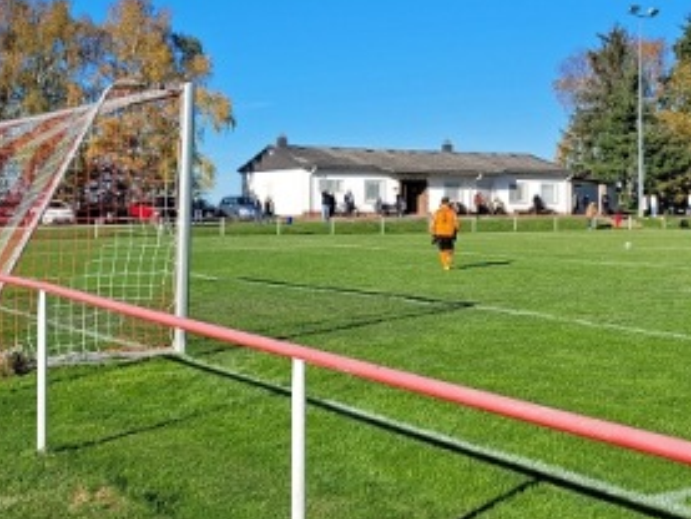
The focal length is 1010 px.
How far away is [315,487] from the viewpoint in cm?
571

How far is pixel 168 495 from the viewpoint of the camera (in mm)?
5662

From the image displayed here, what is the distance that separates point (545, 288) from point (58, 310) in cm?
835

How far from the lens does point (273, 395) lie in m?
8.05

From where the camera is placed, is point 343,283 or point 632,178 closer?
point 343,283

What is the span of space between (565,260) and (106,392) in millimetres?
18968

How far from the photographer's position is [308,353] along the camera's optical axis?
4151 mm

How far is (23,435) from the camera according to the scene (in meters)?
7.10

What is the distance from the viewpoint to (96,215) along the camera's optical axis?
12.9 meters

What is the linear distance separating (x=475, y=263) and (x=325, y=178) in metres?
47.3

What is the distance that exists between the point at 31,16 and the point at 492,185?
3641cm

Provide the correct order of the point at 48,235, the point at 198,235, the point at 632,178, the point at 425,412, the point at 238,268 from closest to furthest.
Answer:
the point at 425,412, the point at 48,235, the point at 238,268, the point at 198,235, the point at 632,178

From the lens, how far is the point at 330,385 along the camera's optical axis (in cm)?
850

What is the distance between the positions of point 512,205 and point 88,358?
2788 inches

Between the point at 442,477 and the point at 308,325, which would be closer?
the point at 442,477

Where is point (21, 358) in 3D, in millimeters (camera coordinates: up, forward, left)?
(-883, 9434, 2935)

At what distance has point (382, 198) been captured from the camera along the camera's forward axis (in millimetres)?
73257

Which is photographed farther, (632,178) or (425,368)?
(632,178)

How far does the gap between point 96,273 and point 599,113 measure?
6739 centimetres

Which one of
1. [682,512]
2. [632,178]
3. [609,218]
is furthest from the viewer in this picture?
[632,178]

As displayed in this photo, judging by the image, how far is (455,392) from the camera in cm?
343

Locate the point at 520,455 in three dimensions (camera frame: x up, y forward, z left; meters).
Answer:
(-1.20, 6.25, -1.08)

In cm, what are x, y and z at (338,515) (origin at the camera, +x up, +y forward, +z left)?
(-129, 525, 3)
